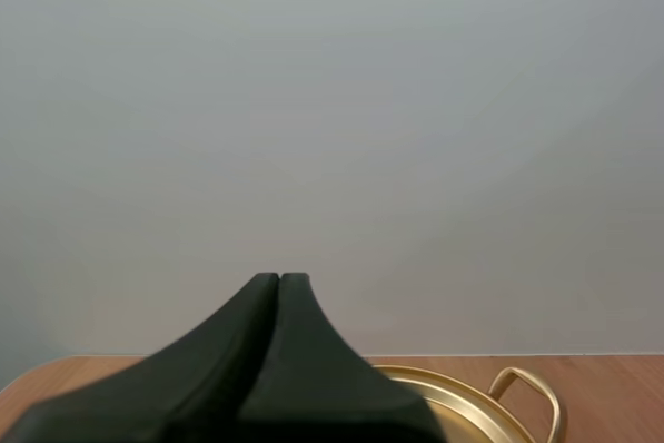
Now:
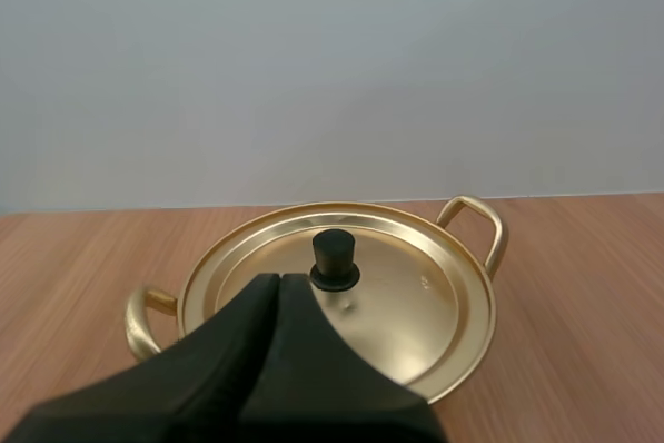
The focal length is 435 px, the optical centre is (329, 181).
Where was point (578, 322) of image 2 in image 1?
out of view
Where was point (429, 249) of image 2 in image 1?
[484, 425]
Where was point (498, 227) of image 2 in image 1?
[556, 407]
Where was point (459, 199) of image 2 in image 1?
[511, 370]
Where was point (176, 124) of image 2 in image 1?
[234, 275]
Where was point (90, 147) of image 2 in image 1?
[154, 295]
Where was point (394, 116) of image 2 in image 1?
[439, 271]
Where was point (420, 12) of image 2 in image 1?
[460, 180]
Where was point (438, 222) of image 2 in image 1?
[491, 392]
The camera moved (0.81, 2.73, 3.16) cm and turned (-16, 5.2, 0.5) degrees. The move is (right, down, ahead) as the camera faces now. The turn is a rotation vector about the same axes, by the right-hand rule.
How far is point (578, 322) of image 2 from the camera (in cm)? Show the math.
Same point in image 1: out of view, so can't triangulate
Estimated depth ≈ 28.8 cm
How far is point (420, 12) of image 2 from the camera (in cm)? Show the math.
Same point in image 1: (460, 180)
Lens distortion: small
With the camera's turn undone = (460, 180) rotated by (16, -5.2, -0.5) degrees = (422, 56)
Shift in y = 56 − 12 = 44 px
Pixels from centre = 56 − 181 = -125 px
Depth = (focal length × move down − pixels from centre × move ahead) ÷ shift = (435 × 2.73 − (-125) × 3.16) ÷ 44 = (1187.55 − (-395)) ÷ 44 = 1582.55 ÷ 44 = 36.0 cm
